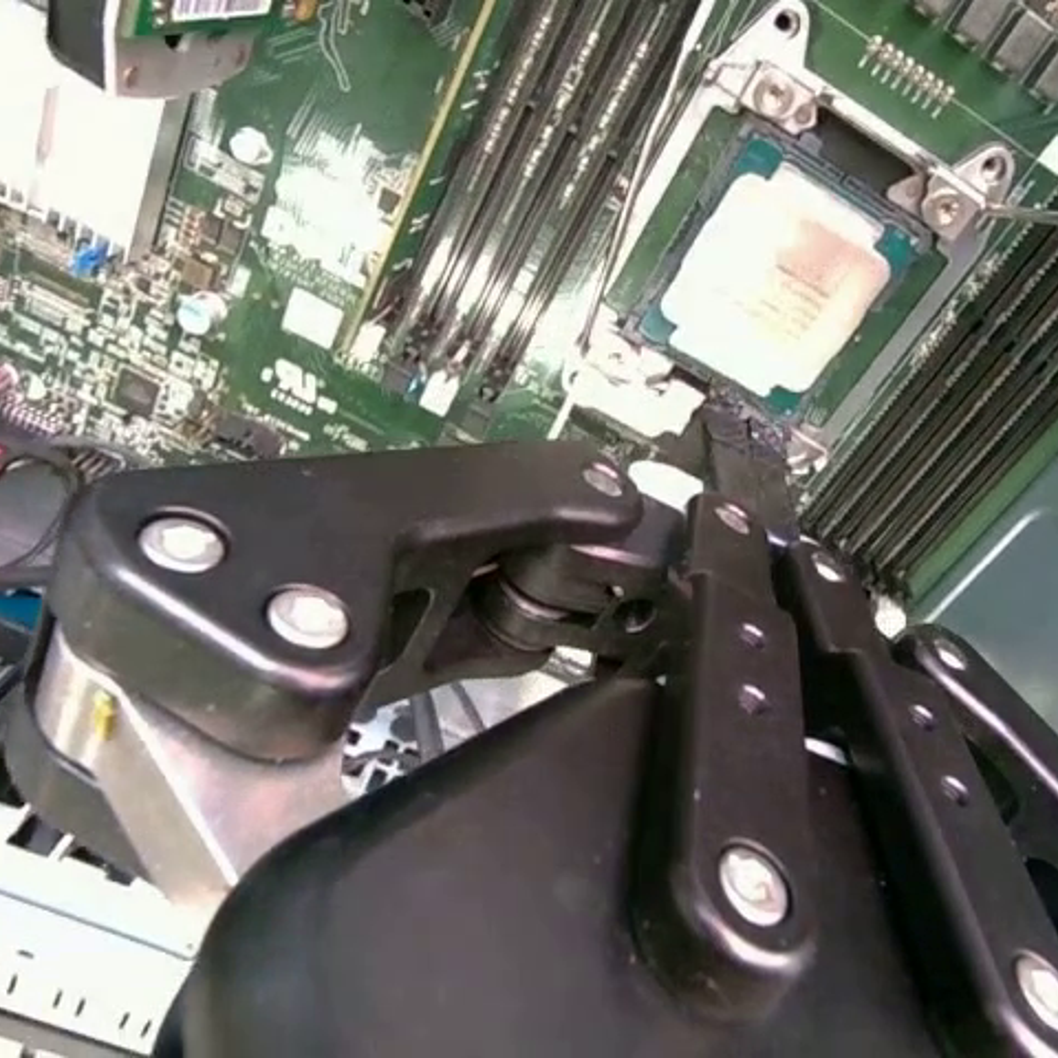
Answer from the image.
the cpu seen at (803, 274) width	4.4 centimetres
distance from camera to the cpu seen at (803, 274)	20.2 centimetres
